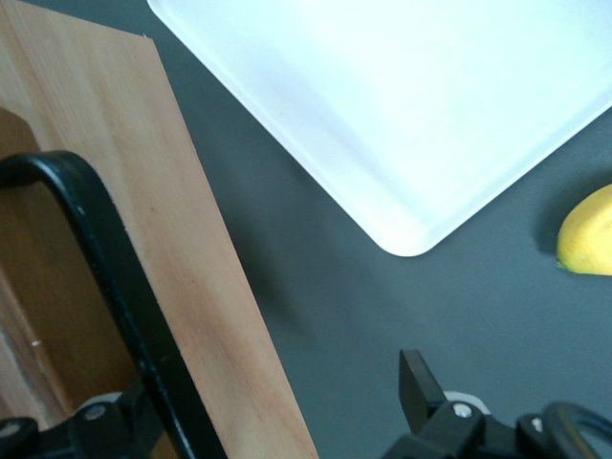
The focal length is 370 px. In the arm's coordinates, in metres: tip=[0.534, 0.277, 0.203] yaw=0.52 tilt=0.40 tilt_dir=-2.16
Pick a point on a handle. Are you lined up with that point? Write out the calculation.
Handle: at (106, 278)
Going straight down, the gripper lands at: (381, 219)
Offset right in the image ≈ -0.031 m
Offset up in the image ≈ 0.054 m (as if seen from straight overhead; perspective puts the point's pixel below the landing spot)
Image right, in the arm's axes = (cos(yaw), sin(yaw)) = (cos(0.52), sin(0.52)) = (0.868, 0.497)
Image up, in the arm's axes = (-sin(yaw), cos(yaw)) = (-0.497, 0.868)
Move = offset right × image right + offset up × image up = -0.031 × (0.868, 0.497) + 0.054 × (-0.497, 0.868) = (-0.054, 0.031) m
Target = tip + move = (0.534, 0.277) + (-0.054, 0.031) = (0.480, 0.308) m
Length of the move = √((-0.054)² + 0.031²) = 0.062 m
Lined up (within 0.02 m)? 0.062 ≥ 0.02, so no
